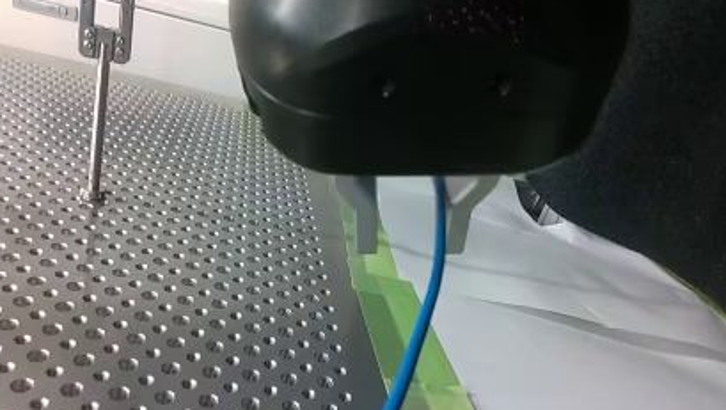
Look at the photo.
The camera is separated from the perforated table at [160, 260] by 358 mm.
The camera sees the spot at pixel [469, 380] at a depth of 331 mm.
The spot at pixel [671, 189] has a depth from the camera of 639 mm.
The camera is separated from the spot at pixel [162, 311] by 307 mm.
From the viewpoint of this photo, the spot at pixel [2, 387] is 231 mm away.
